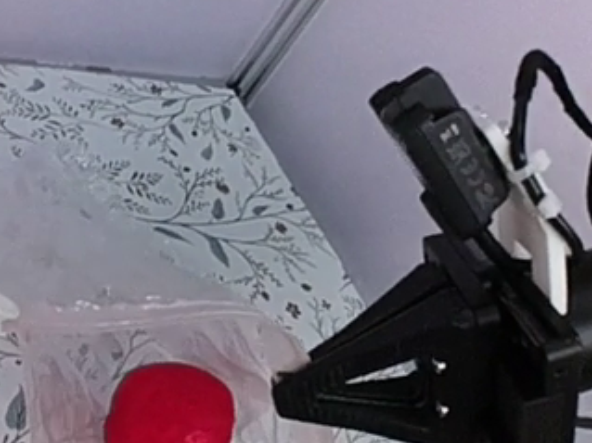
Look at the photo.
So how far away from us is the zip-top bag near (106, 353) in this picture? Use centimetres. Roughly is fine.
approx. 43 cm
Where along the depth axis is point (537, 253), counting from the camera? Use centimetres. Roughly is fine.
approx. 21 cm
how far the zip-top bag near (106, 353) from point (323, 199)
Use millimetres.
approx. 408 mm
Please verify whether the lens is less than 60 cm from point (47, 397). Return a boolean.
true
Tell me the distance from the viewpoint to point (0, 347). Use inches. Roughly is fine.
approx. 16 in
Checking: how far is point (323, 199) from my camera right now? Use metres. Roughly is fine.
approx. 0.78 m
